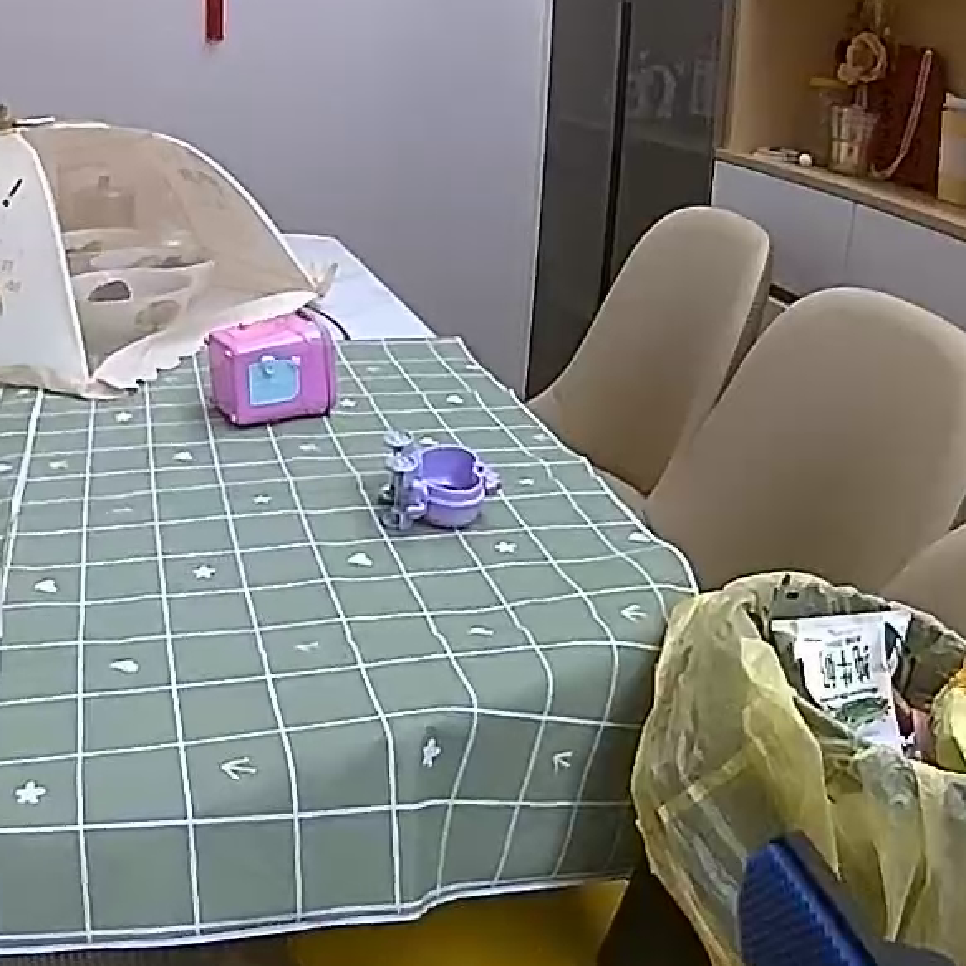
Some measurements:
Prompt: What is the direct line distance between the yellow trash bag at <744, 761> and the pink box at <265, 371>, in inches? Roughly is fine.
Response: Around 21 in.

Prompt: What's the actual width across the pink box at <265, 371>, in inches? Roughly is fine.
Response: Around 4 in.

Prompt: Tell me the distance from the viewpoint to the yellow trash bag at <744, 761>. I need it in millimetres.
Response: Around 450 mm.

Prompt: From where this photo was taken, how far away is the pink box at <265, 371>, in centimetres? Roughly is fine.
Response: Around 82 cm.

